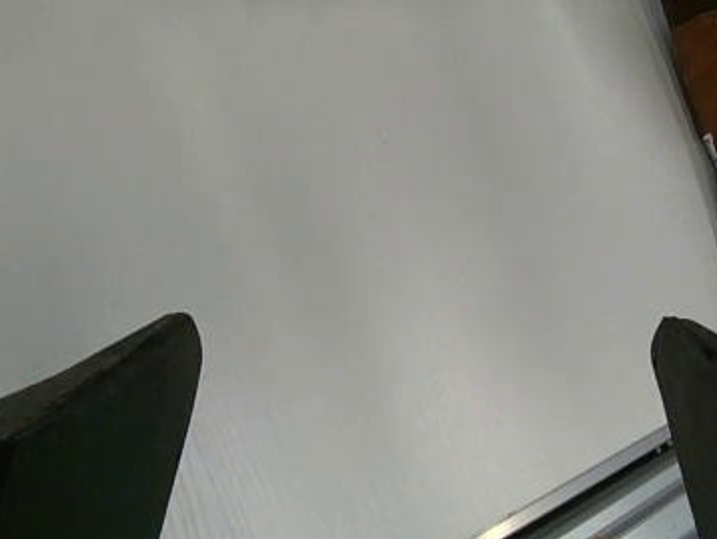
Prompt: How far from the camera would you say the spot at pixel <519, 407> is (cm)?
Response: 43.9 cm.

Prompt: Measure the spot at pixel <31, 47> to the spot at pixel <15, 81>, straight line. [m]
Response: 0.019 m.

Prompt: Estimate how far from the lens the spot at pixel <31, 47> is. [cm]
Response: 37.3 cm.

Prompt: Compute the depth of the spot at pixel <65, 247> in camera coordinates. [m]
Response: 0.360 m.

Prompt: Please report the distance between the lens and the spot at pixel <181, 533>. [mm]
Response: 352 mm.

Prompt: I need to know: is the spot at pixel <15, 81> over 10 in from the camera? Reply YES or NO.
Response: YES.

